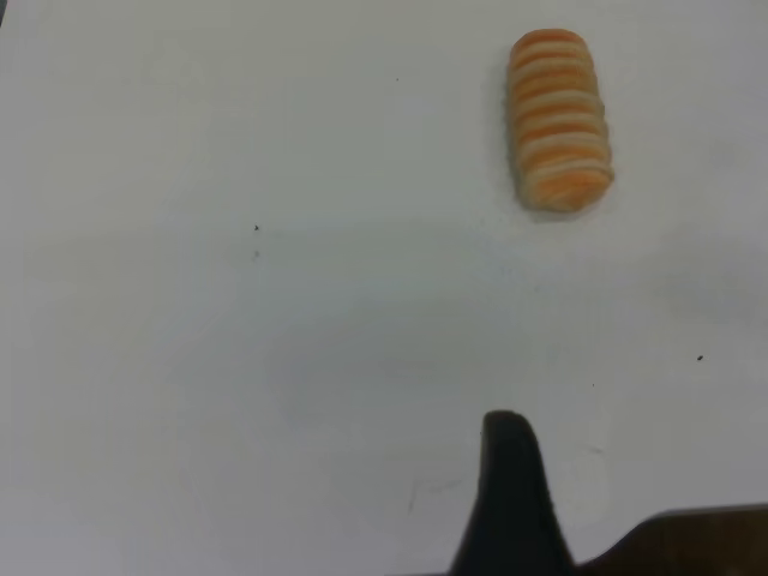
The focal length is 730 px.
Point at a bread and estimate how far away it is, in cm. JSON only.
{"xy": [558, 131], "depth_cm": 48.4}
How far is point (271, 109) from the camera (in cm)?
54.3
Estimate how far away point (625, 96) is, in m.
0.543
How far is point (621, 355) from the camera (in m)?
0.451
